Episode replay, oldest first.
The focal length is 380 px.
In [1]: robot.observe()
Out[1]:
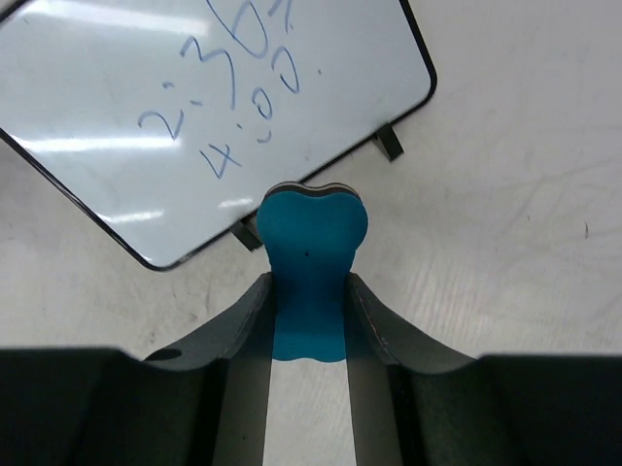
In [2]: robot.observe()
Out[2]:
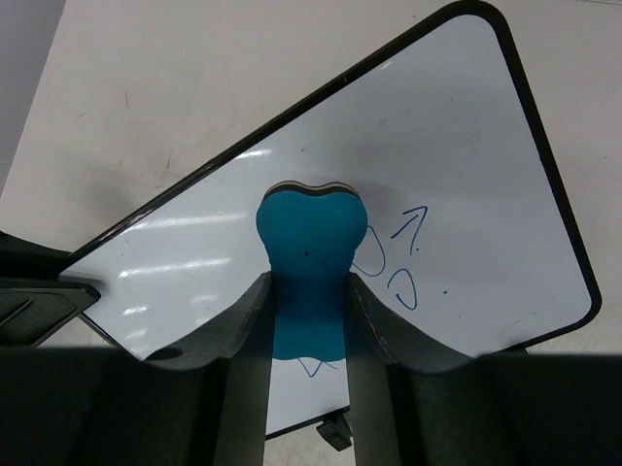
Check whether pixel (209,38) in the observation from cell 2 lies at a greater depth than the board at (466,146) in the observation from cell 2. yes
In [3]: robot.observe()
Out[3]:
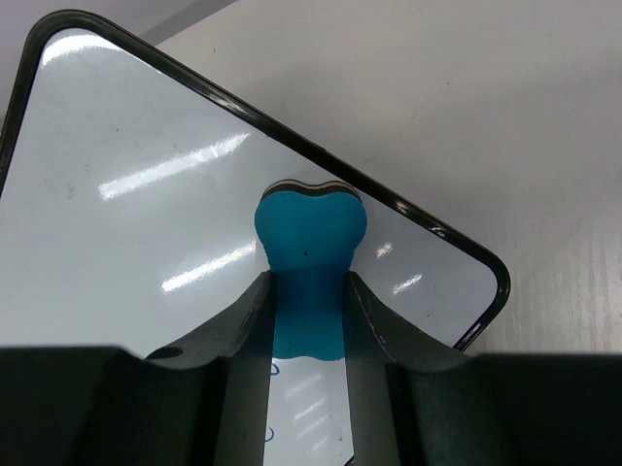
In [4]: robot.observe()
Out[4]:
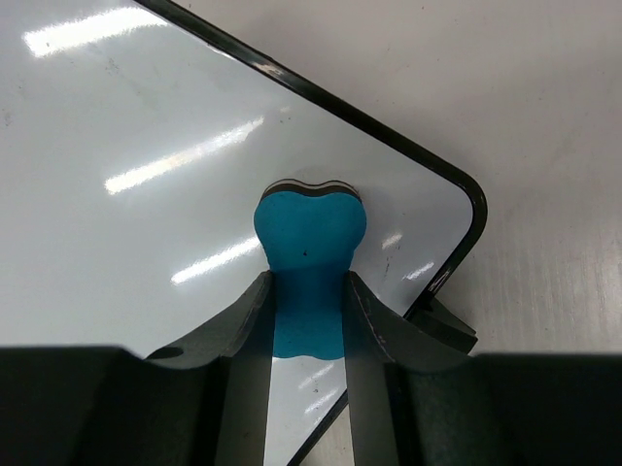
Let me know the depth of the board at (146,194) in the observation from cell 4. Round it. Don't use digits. six inches
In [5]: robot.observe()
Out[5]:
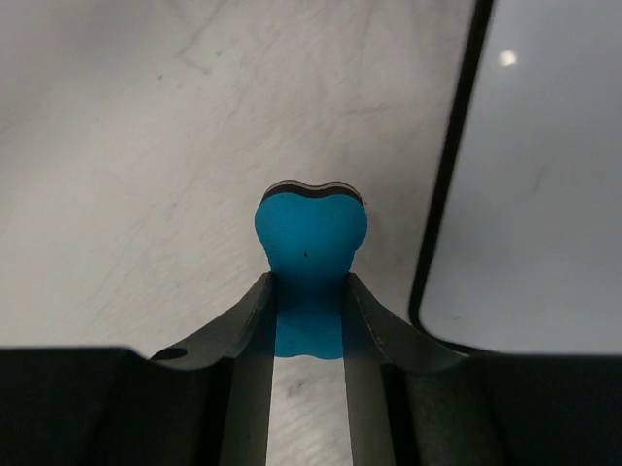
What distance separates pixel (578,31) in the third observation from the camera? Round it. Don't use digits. seven inches
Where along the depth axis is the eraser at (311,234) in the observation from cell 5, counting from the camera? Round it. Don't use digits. five inches
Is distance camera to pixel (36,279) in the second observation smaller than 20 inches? yes
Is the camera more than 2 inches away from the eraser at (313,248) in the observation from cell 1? yes
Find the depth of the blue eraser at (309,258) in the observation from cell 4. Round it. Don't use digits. five inches
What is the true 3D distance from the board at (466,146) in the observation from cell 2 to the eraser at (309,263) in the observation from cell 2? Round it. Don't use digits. four inches
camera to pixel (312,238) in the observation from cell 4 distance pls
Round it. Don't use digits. five inches
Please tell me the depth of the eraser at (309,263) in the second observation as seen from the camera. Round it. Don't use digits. six inches
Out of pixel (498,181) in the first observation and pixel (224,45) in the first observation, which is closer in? pixel (224,45) in the first observation
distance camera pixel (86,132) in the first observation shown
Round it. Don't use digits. eleven inches
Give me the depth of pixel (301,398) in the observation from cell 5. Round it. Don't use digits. eight inches
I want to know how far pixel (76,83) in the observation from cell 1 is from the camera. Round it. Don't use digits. ten inches
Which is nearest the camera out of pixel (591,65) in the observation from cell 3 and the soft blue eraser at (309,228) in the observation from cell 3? the soft blue eraser at (309,228) in the observation from cell 3
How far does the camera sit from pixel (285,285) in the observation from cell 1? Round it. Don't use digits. six inches
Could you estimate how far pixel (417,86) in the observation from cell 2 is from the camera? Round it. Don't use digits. seven inches
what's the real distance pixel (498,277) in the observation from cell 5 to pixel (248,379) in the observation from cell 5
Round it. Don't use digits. five inches
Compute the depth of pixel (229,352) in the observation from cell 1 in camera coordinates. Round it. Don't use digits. three inches
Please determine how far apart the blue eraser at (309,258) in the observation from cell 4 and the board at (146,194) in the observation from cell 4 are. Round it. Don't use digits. three inches
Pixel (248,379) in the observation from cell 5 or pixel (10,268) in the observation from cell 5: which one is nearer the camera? pixel (248,379) in the observation from cell 5
